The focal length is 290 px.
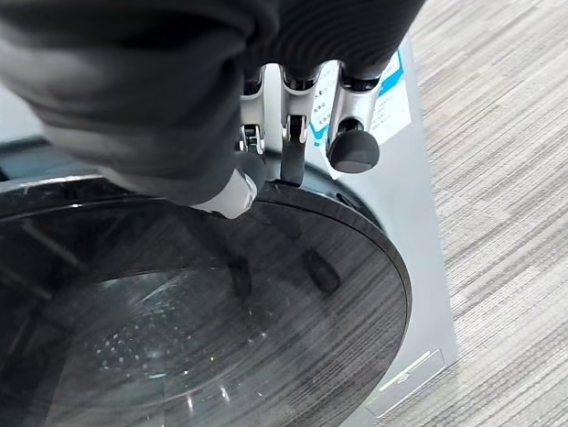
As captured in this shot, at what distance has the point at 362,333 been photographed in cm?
26.4

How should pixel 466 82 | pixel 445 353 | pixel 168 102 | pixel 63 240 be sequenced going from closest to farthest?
pixel 168 102 < pixel 63 240 < pixel 445 353 < pixel 466 82

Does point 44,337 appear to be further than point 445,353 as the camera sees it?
No

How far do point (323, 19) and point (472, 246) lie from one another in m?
0.636

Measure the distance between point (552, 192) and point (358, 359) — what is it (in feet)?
1.875

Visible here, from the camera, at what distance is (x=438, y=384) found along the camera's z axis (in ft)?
1.585

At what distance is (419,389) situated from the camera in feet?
1.604

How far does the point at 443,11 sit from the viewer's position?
1.060m

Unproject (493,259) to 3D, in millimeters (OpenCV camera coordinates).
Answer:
(391, 87, 559)

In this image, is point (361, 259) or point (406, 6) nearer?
point (406, 6)

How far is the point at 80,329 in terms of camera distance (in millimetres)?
165

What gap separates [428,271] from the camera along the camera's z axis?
1.018ft

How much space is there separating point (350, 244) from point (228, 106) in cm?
15.4

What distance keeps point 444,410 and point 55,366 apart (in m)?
0.540

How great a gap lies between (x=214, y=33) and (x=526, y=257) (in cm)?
67.4

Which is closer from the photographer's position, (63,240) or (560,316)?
(63,240)

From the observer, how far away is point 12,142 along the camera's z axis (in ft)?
0.385

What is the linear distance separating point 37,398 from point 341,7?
26.9cm

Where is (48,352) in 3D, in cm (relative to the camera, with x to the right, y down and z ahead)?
(-14.3, 8.4, 16.5)

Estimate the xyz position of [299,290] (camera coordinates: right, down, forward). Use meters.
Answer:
(0.011, 0.056, 0.210)

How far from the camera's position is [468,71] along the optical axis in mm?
843

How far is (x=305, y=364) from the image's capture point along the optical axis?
0.262 metres

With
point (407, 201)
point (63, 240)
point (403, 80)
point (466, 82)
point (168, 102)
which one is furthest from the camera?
point (466, 82)
